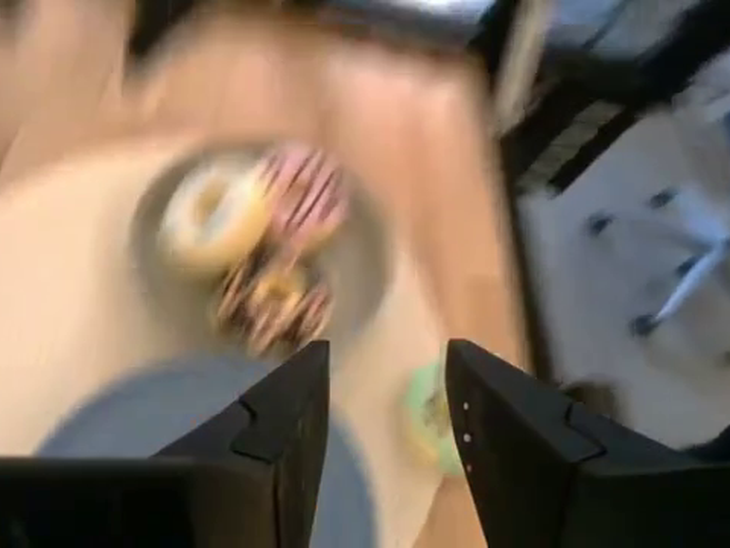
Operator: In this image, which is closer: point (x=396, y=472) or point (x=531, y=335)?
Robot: Point (x=396, y=472)
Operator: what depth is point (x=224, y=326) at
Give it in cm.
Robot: Roughly 32.1 cm
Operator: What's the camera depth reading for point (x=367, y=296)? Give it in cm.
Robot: Roughly 37.5 cm
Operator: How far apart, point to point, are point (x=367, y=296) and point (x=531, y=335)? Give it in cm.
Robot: Roughly 15.1 cm
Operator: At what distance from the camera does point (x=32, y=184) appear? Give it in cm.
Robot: Roughly 35.5 cm
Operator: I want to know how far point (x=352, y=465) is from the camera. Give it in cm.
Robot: Roughly 29.8 cm
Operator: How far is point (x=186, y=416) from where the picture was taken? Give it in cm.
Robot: Roughly 29.6 cm
